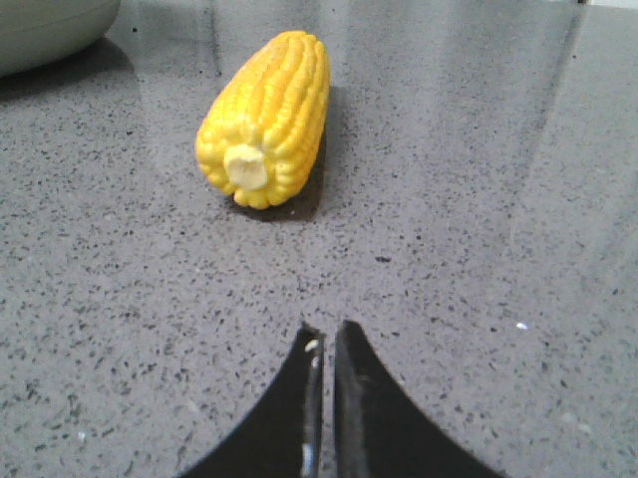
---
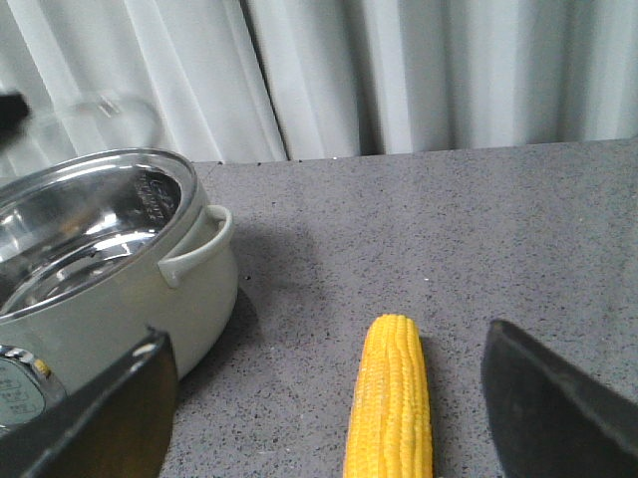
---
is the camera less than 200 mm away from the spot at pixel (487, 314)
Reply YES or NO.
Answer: NO.
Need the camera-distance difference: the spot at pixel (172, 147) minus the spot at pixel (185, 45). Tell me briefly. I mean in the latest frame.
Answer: The spot at pixel (172, 147) is 131 mm farther back.
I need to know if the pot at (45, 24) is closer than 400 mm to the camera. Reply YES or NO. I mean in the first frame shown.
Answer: YES.
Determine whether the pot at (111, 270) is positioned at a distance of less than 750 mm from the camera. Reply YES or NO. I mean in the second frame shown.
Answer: YES.
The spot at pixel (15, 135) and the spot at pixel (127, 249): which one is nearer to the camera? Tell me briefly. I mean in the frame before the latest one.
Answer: Going with the spot at pixel (127, 249).
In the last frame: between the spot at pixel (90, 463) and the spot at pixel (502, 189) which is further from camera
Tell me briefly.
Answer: I think the spot at pixel (502, 189).
